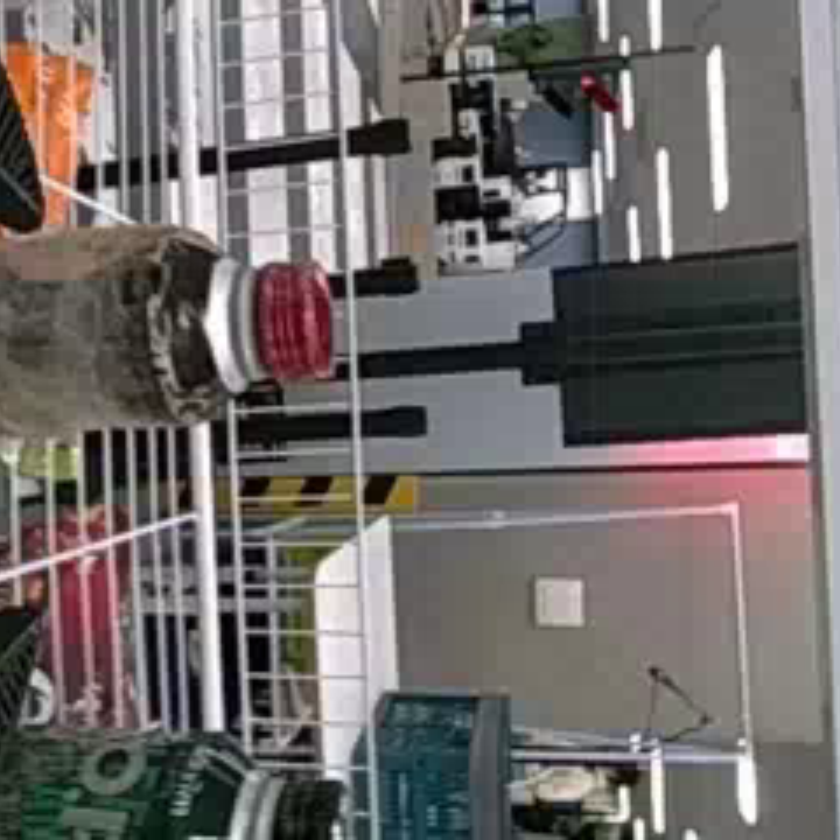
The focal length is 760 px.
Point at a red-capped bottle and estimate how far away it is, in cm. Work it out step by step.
Location: (99, 327)
Opposite edges: (110, 229), (136, 423)
Apparent span = √((136 − 110)² + (423 − 229)²) = 196 px
Physical span ≈ 6.1 cm
Depth = focal length × physical span ÷ apparent span = 760 × 6.1 ÷ 196 = 23.7 cm
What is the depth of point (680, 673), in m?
1.93
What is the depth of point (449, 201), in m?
9.04
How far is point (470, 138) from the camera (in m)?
8.96
